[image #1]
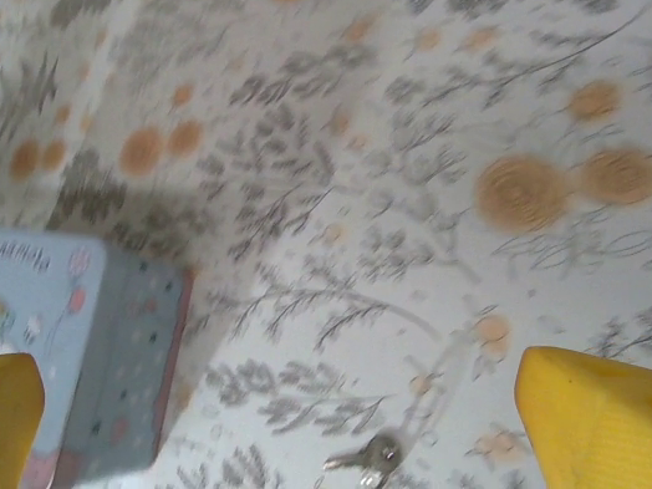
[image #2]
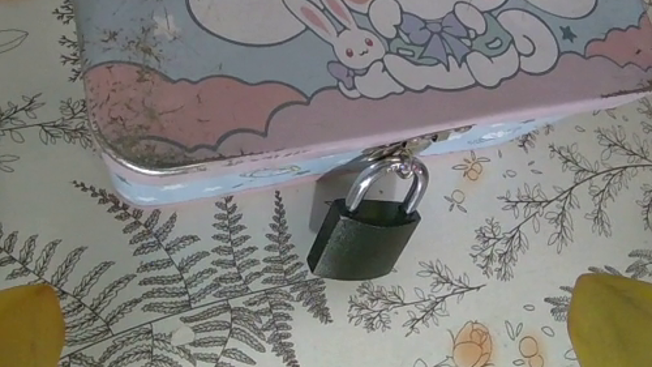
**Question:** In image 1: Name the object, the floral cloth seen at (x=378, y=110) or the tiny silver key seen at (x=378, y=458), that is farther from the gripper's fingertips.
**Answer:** the floral cloth

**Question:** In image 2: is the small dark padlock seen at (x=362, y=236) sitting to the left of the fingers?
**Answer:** no

